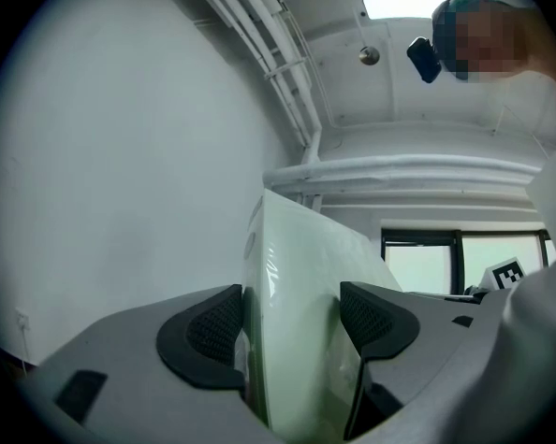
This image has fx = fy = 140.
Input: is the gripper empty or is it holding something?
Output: it's holding a pale, glossy object between its fingers.
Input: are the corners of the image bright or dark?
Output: dark, with heavy vignetting
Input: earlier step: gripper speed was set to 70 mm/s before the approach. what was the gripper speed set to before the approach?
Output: it was set to 70 mm/s.
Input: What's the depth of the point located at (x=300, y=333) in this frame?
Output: Looks like 7.2 cm.
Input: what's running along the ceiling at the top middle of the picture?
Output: white pipes
